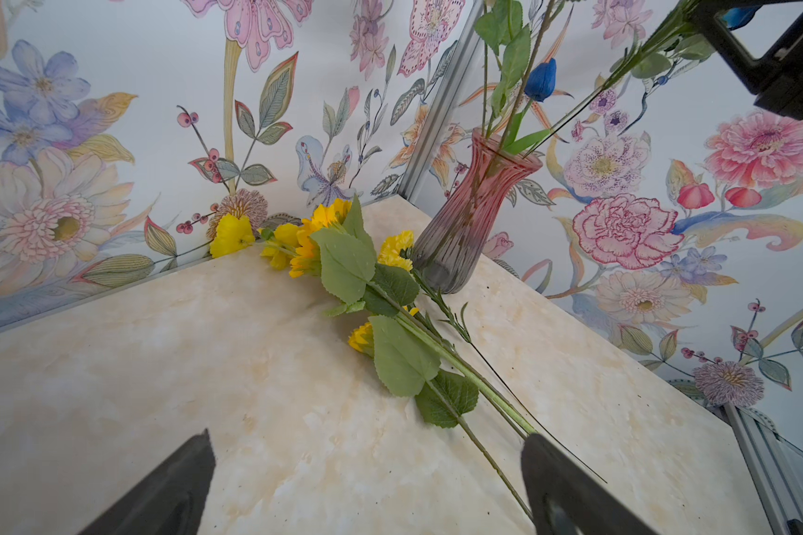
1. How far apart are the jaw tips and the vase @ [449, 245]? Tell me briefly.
404 millimetres from the fingertips.
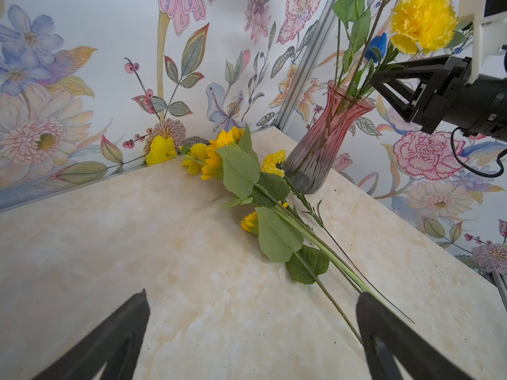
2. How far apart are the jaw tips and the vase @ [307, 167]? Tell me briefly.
401 millimetres from the fingertips.
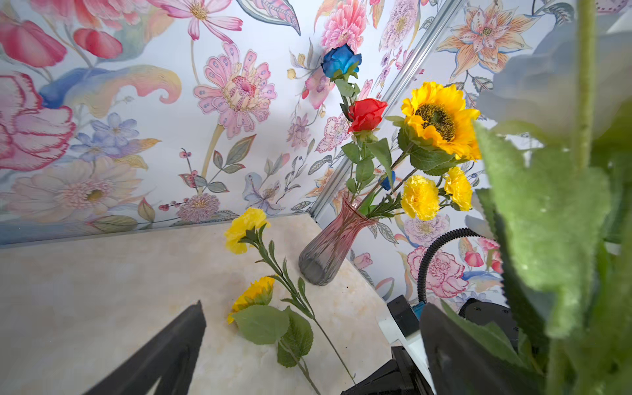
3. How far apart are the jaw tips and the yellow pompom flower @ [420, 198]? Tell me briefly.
306 millimetres from the fingertips.
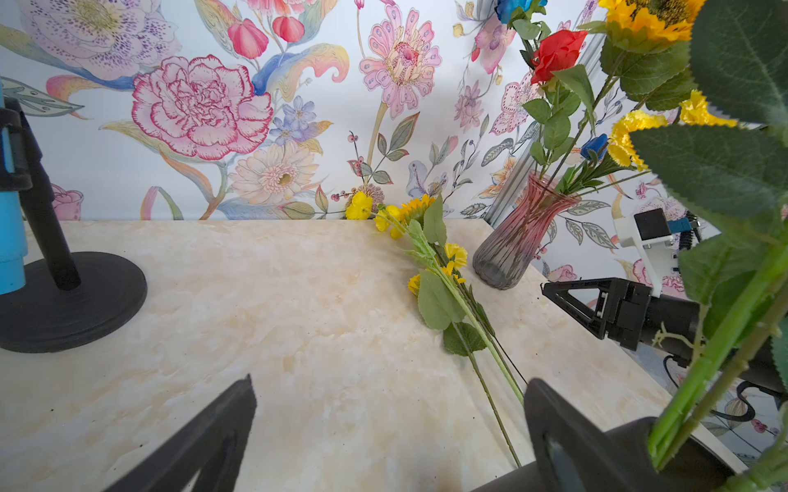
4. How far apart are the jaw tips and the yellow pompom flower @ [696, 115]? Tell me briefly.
435 millimetres from the fingertips.
